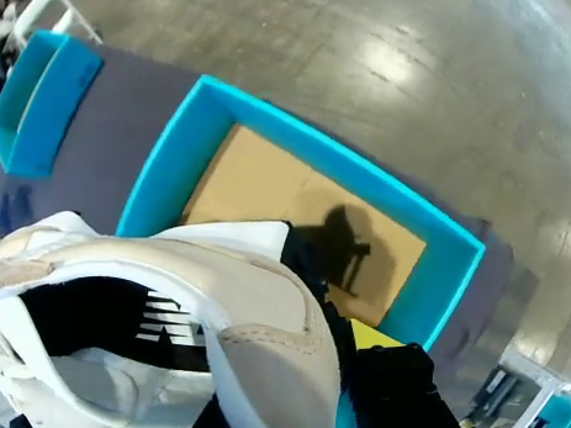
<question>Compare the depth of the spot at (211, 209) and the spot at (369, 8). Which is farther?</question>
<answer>The spot at (369, 8)</answer>
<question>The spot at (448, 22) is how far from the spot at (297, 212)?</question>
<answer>1.828 meters</answer>
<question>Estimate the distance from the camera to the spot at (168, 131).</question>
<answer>0.253 meters</answer>
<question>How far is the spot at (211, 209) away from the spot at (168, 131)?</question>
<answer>0.156 meters</answer>
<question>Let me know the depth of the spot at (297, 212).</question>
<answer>0.375 meters</answer>
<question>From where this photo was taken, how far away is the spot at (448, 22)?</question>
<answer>1.137 meters</answer>
